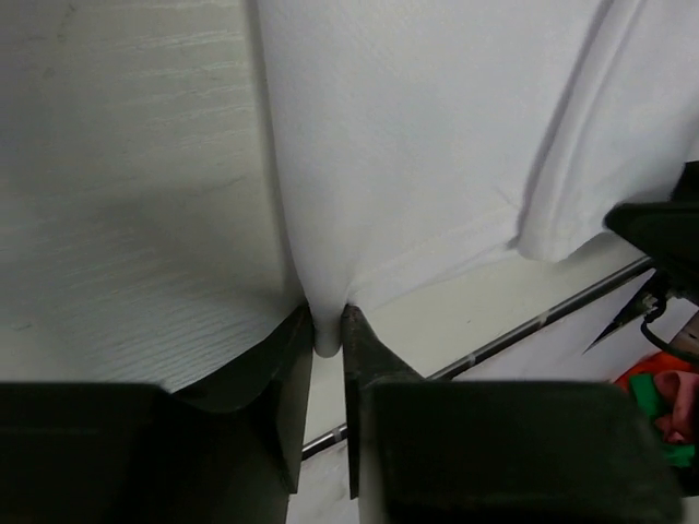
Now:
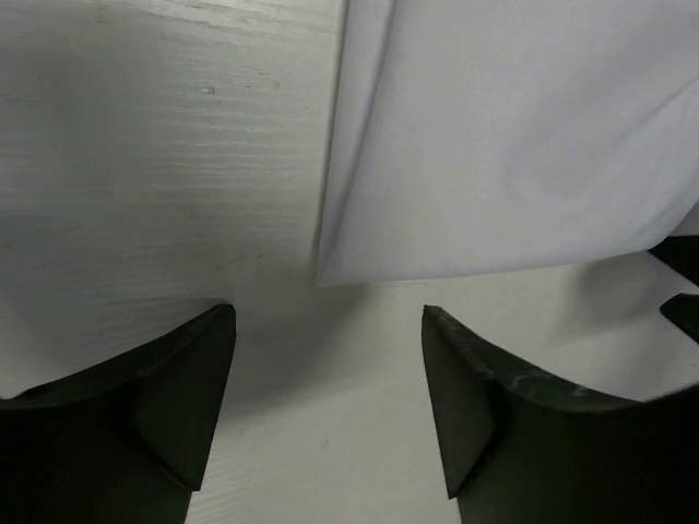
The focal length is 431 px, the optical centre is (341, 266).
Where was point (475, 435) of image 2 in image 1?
on the gripper
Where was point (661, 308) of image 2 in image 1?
moved
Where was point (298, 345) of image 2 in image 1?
out of view
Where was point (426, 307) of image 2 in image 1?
on the gripper
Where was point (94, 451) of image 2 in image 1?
on the gripper
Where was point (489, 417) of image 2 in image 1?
on the gripper
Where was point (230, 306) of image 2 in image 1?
moved
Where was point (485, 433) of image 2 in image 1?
on the gripper
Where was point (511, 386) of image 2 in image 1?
on the gripper
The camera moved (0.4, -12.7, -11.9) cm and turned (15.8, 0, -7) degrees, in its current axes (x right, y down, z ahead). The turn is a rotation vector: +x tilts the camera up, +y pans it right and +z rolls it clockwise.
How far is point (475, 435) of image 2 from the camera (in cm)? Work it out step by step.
In image 1: it moves with the camera, so can't triangulate
Depth: about 8.6 cm
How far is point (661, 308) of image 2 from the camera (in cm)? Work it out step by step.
In image 1: it moved, so can't triangulate
Depth: about 21.1 cm
